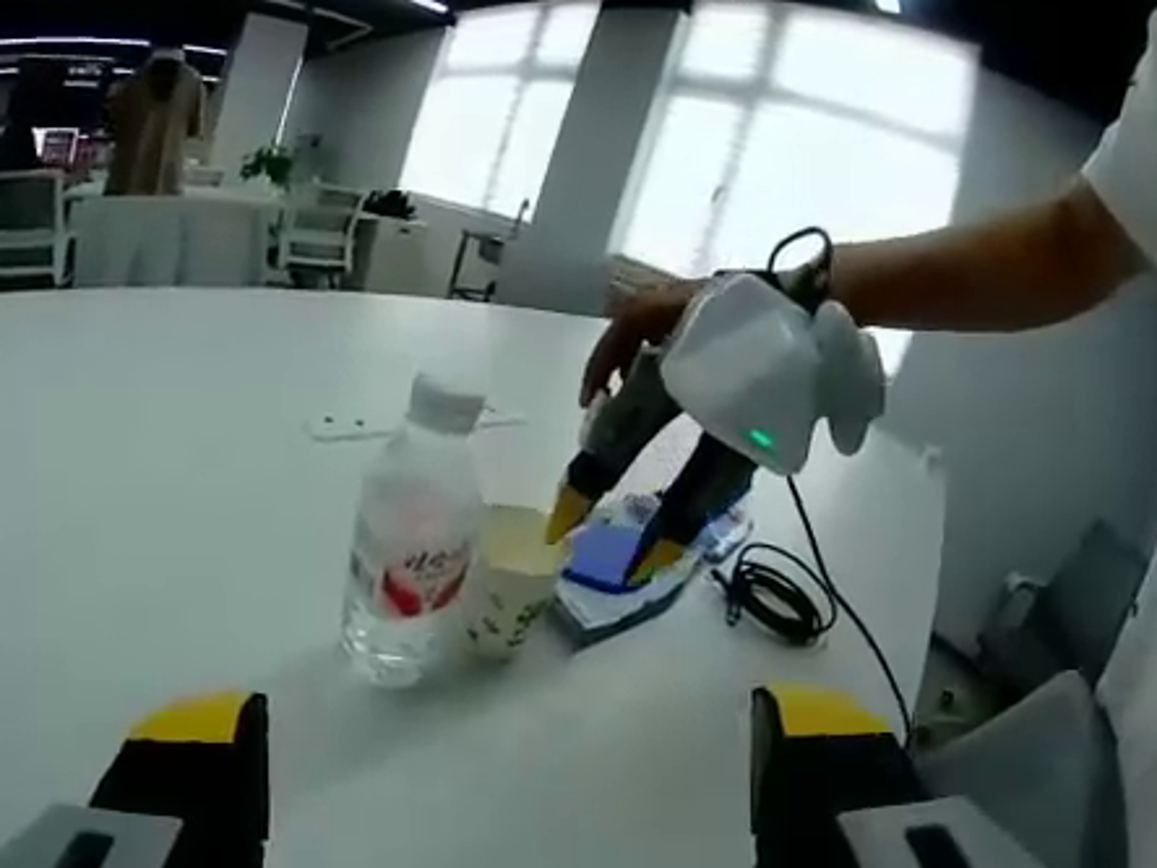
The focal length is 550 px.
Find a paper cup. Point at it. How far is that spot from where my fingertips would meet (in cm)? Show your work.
Where the fingertips would meet: at (499, 667), depth ≈ 12.4 cm
Paper cup: at (514, 566), depth ≈ 29.5 cm
Ahead = object depth − fingertip depth = 29.5 − 12.4 = 17.1 cm
Right of the fingertips ≈ 0.5 cm
Down from the fingertips ≈ 1.0 cm
Total distance = √(ahead² + right² + down²) = √(17.1² + 0.5² + 1.0²) = 17.1 cm
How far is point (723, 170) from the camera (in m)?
2.45
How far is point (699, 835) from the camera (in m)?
0.24
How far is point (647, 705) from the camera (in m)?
0.33
